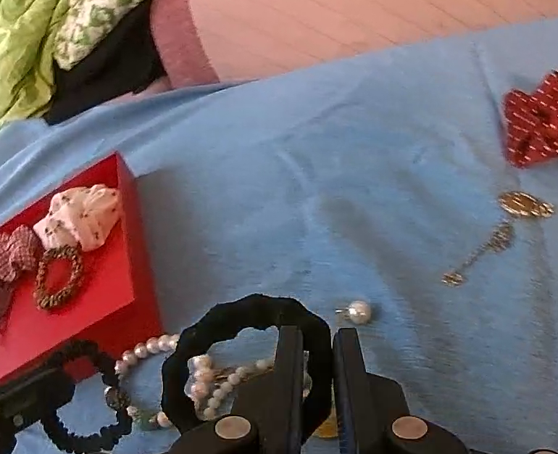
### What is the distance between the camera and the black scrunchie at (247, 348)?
9.5 inches.

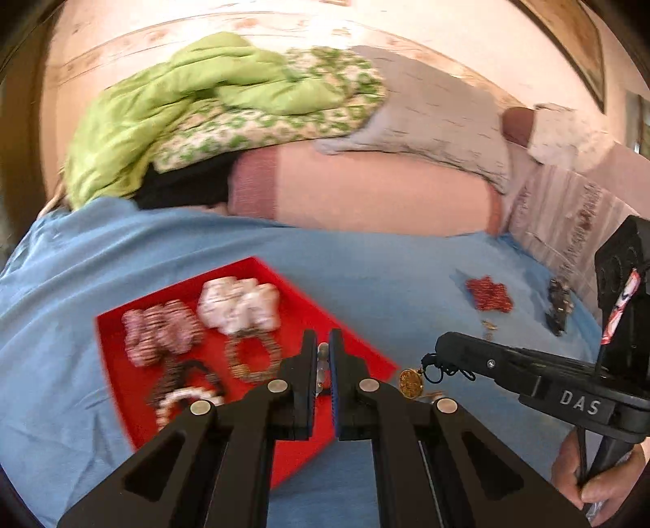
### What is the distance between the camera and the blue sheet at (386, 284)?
15.4 inches.

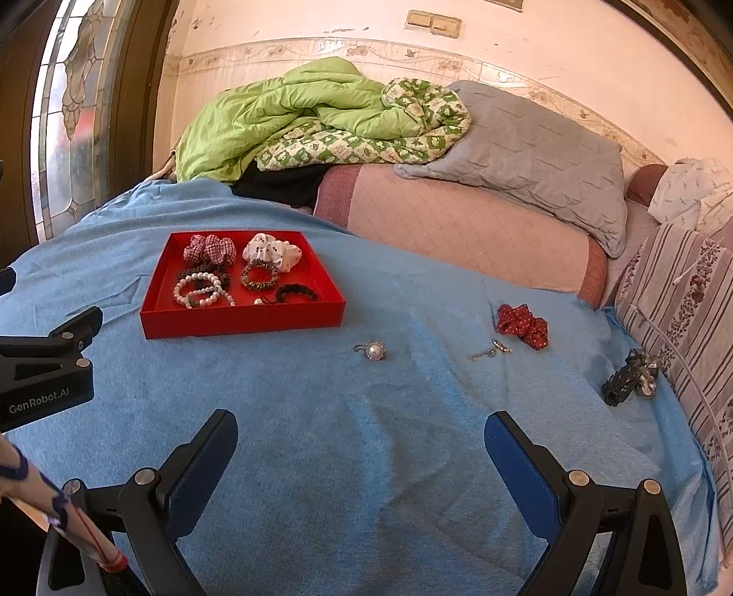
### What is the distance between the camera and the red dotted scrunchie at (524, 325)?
16.1 inches.

